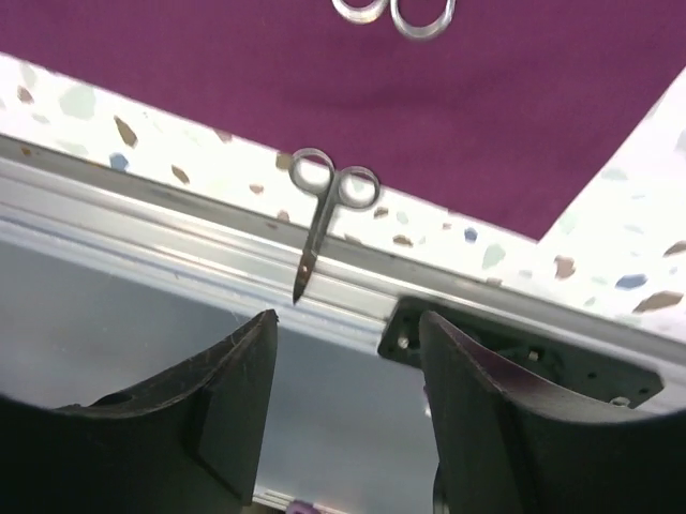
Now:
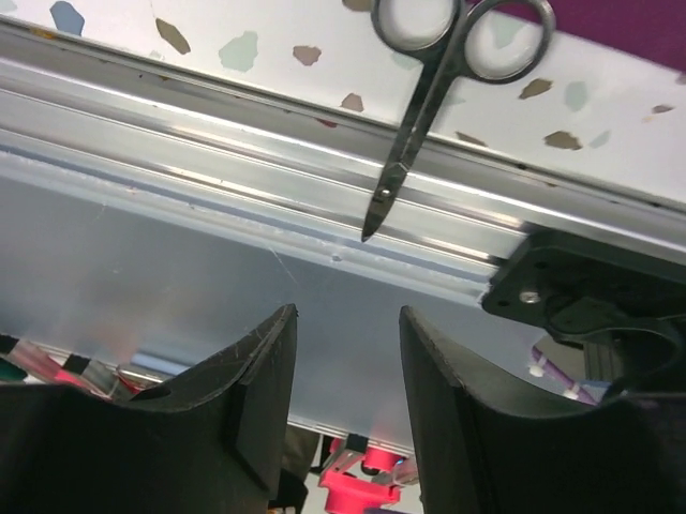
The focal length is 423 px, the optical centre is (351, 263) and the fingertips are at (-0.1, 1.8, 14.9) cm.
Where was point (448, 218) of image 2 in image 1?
[346, 289]
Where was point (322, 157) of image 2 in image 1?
[266, 246]
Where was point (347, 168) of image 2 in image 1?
[282, 253]
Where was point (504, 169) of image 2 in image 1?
[375, 257]
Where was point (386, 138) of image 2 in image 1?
[303, 235]
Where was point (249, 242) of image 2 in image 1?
[214, 304]
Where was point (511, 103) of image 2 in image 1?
[369, 219]
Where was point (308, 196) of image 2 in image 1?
[257, 271]
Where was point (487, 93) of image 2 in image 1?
[355, 213]
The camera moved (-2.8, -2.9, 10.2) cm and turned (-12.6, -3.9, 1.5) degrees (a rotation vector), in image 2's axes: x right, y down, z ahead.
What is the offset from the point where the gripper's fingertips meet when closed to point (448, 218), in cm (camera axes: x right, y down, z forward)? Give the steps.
Same point in image 1: (346, 289)
Lens distortion: small
With the camera's turn undone = (346, 289) rotated by (12.6, 3.9, -1.5) degrees = (374, 195)
Disparity in x = 374 − 448 = -74 px
Pixels from centre = 374 − 351 = 23 px
Depth = (focal length × move right − pixels from centre × move ahead) / disparity = (423 × (-2.8) − 23 × 10.2) / (-74) = (-1184.4 − 234.6) / (-74) = -1419 / (-74) = 19.2 cm
Right of the camera = (x − centre x) × depth / focal length = (448 − 351) × 19.2 / 423 = 4.4 cm
Down from the camera = (y − centre y) × depth / focal length = (218 − 263) × 19.2 / 423 = -2.0 cm
Offset = (right, down, depth) − fingertips = (4.4, -2.0, 19.2) − (-0.1, 1.8, 14.9) = (4.5, -3.8, 4.3) cm
Between the fingers? no
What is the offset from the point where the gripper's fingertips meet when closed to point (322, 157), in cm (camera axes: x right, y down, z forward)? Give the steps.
Same point in image 1: (266, 246)
Lens distortion: small
With the camera's turn undone = (266, 246) rotated by (12.6, 3.9, -1.5) degrees = (292, 153)
Disparity in x = 292 − 322 = -30 px
Pixels from centre = 292 − 351 = -59 px
Depth = (focal length × move right − pixels from centre × move ahead) / disparity = (423 × (-2.8) − (-59) × 10.2) / (-30) = (-1184.4 − (-601.8)) / (-30) = -582.6 / (-30) = 19.4 cm
Right of the camera = (x − centre x) × depth / focal length = (322 − 351) × 19.4 / 423 = -1.3 cm
Down from the camera = (y − centre y) × depth / focal length = (157 − 263) × 19.4 / 423 = -4.9 cm
Offset = (right, down, depth) − fingertips = (-1.3, -4.9, 19.4) − (-0.1, 1.8, 14.9) = (-1.2, -6.7, 4.5) cm
Between the fingers? no
